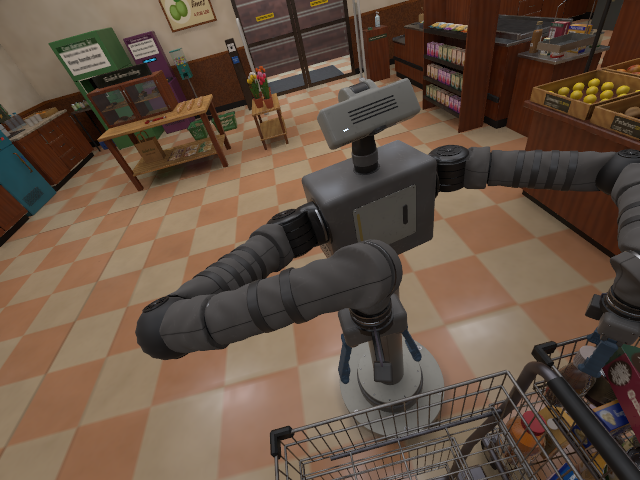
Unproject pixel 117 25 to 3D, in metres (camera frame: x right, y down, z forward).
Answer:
(-3.675, -3.893, 5.437)

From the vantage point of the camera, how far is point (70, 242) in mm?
3550

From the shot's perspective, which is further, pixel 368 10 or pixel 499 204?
pixel 368 10

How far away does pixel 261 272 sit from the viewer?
2.047 ft

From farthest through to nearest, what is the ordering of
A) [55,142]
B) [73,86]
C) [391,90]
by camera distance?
[73,86], [55,142], [391,90]

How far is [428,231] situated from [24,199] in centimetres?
574.4

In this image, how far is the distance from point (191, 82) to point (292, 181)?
4337mm

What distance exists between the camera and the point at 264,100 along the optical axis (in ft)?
13.31

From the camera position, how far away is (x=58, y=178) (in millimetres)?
4958

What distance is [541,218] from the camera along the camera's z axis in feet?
7.49

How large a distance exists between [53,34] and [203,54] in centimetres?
253.1

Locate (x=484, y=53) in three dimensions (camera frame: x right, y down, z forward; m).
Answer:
(1.690, -1.917, 3.078)

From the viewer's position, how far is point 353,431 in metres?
1.48

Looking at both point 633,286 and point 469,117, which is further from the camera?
point 469,117

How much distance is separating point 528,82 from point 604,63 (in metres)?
1.90

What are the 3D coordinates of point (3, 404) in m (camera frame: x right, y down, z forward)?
(-2.145, 1.115, 2.031)

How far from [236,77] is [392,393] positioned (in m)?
6.68

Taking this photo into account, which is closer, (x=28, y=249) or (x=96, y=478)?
(x=96, y=478)

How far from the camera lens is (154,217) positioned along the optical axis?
141.06 inches

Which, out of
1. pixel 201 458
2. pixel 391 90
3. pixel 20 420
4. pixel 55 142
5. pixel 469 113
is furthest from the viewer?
pixel 55 142

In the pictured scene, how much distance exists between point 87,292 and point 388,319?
325.4 centimetres

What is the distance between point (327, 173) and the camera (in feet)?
2.61

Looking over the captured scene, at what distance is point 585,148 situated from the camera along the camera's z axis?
1.83 m
